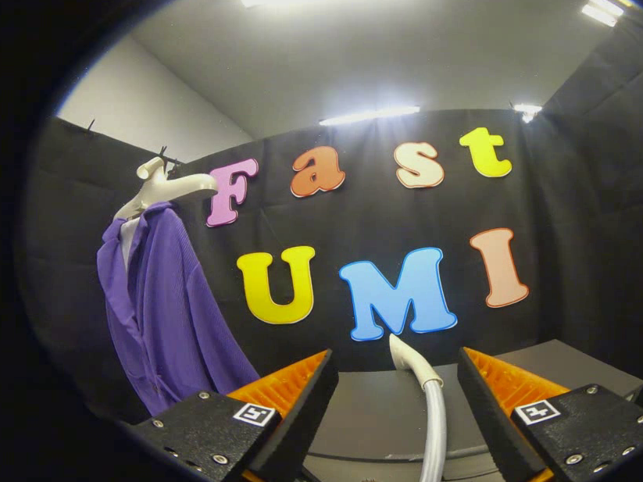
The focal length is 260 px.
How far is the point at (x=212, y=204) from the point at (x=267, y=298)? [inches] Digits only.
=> 21.4
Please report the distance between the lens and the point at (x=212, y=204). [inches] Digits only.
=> 42.6
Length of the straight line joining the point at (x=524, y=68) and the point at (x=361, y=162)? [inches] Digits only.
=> 90.3
